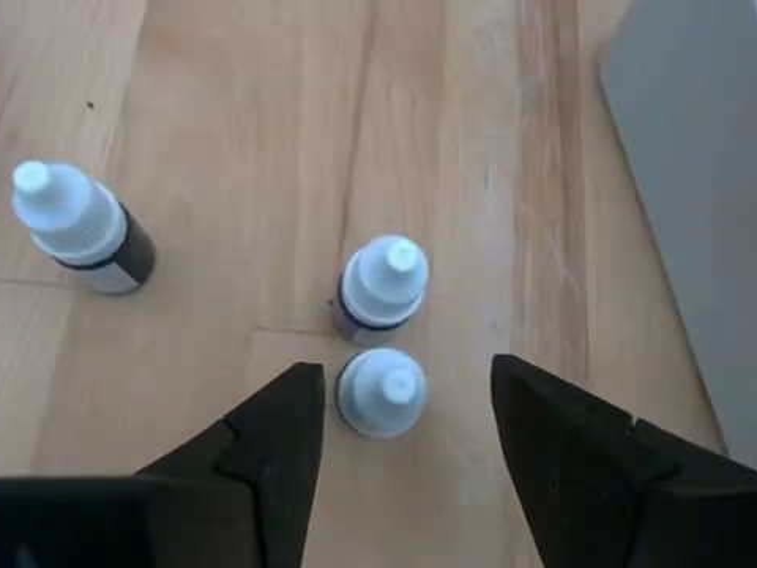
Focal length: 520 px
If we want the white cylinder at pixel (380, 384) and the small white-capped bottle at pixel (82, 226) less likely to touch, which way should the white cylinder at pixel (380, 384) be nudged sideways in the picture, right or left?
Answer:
Right
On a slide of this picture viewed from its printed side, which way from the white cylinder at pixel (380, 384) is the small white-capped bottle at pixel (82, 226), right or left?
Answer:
Left
